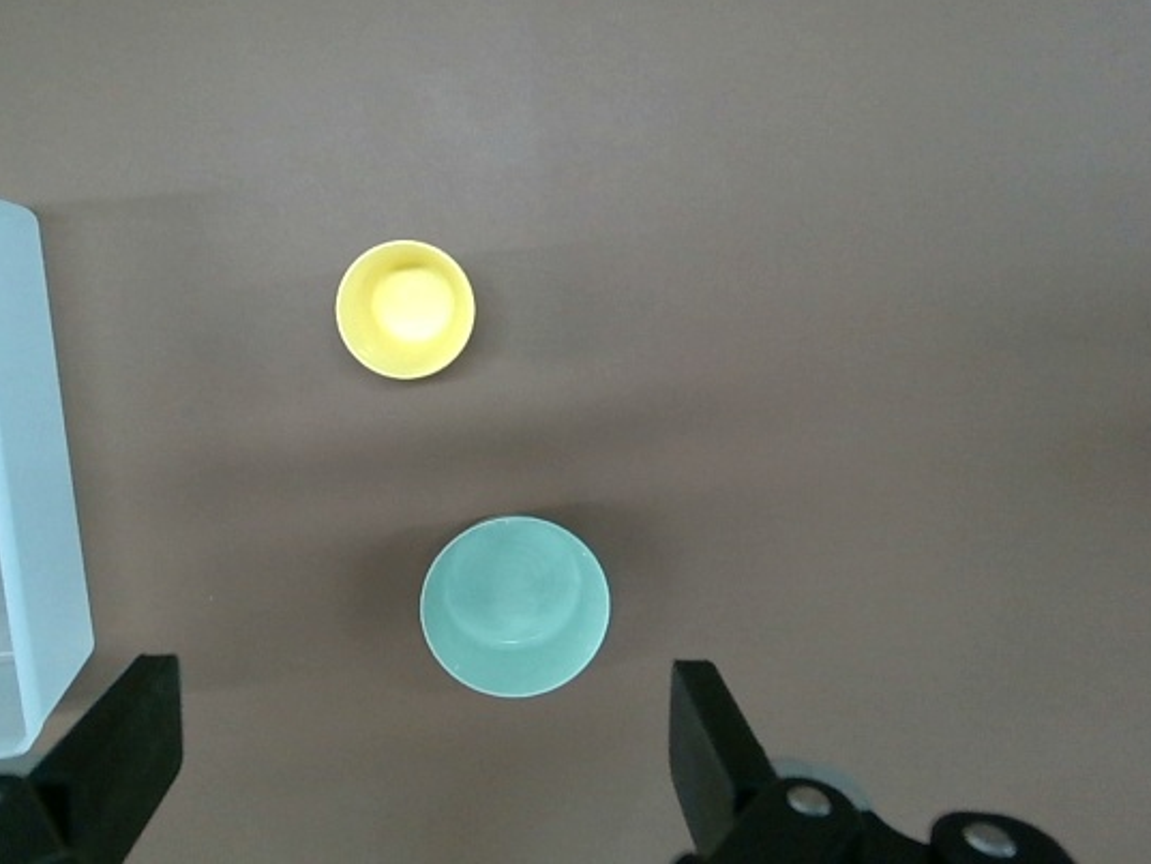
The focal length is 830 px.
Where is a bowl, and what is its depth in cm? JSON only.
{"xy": [517, 603], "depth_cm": 56.7}
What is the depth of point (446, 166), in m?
0.531
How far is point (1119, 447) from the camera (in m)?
0.570
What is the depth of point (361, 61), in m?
0.521
